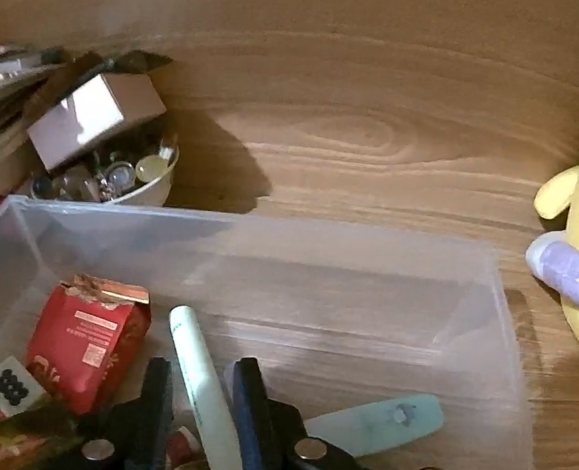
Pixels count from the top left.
When point (315, 401) and point (342, 439) are compared by distance to the camera, the closer is point (342, 439).
The estimated distance from point (494, 403) to point (283, 319) is 5 inches.
Point (494, 403) has a depth from the camera of 5 inches.
The real-world distance between point (519, 343) and point (473, 303) is approximately 3 inches.
